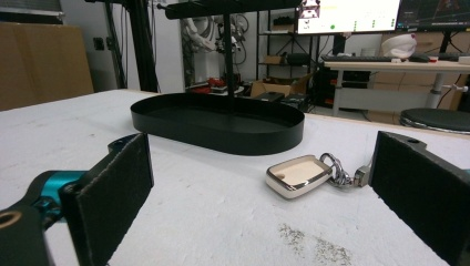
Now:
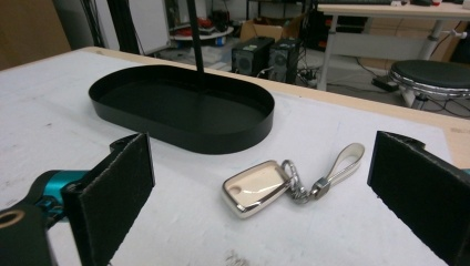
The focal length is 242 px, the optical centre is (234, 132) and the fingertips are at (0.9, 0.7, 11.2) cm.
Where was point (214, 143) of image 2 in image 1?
[250, 144]
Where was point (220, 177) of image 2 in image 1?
[260, 171]
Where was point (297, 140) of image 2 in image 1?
[329, 146]
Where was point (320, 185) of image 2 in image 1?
[363, 171]
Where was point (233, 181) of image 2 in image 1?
[276, 169]
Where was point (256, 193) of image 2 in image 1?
[300, 178]
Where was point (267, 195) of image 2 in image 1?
[313, 178]
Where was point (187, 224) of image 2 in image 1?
[235, 204]
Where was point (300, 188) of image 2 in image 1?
[343, 175]
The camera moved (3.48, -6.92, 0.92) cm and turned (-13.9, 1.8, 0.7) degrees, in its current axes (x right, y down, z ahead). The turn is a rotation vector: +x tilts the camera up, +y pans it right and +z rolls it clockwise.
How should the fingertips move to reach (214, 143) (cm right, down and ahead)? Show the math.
Match in image 1: (250, 144)
Lens distortion: small
Without the rotation = (250, 144) rotated by (13.9, -1.8, -0.7) degrees = (242, 85)
Shift in y = 85 − 143 = -58 px
Pixels from centre = 85 − 132 = -47 px
Depth = (focal length × move down − pixels from centre × move ahead) / shift = (242 × (-6.92) − (-47) × 0.92) / (-58) = (-1674.64 − (-43.24)) / (-58) = -1631.4 / (-58) = 28.1 cm
Right of the camera = (x − centre x) × depth / focal length = (214 − 234) × 28.1 / 242 = -2.3 cm
Down from the camera = (y − centre y) × depth / focal length = (143 − 132) × 28.1 / 242 = 1.3 cm
Offset = (right, down, depth) − fingertips = (-2.3, 1.3, 28.1) − (0.9, 0.7, 11.2) = (-3.2, 0.6, 16.9) cm
Between the fingers? no
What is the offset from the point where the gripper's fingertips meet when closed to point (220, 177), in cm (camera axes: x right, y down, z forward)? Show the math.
Match in image 1: (260, 171)
Lens distortion: small
Without the rotation = (260, 171) rotated by (13.9, -1.8, -0.7) degrees = (252, 112)
Shift in y = 112 − 177 = -65 px
Pixels from centre = 112 − 132 = -20 px
Depth = (focal length × move down − pixels from centre × move ahead) / shift = (242 × (-6.92) − (-20) × 0.92) / (-65) = (-1674.64 − (-18.4)) / (-65) = -1656.24 / (-65) = 25.5 cm
Right of the camera = (x − centre x) × depth / focal length = (220 − 234) × 25.5 / 242 = -1.5 cm
Down from the camera = (y − centre y) × depth / focal length = (177 − 132) × 25.5 / 242 = 4.7 cm
Offset = (right, down, depth) − fingertips = (-1.5, 4.7, 25.5) − (0.9, 0.7, 11.2) = (-2.4, 4.0, 14.3) cm
Between the fingers? no
